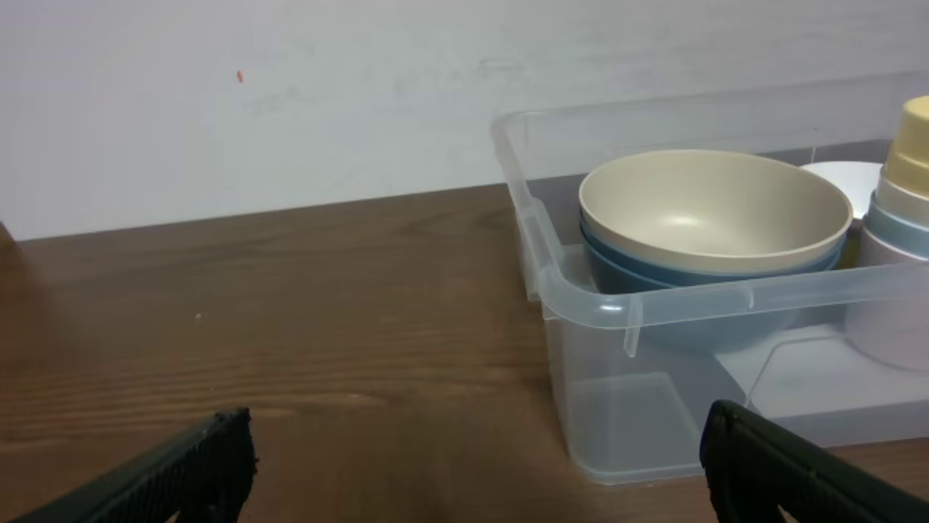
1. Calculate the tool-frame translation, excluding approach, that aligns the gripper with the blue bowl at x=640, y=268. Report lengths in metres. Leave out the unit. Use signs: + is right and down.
0.107, 0.058
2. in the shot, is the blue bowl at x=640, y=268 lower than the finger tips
no
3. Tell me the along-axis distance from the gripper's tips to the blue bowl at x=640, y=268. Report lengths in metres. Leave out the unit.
0.188
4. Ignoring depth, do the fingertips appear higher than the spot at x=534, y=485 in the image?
yes
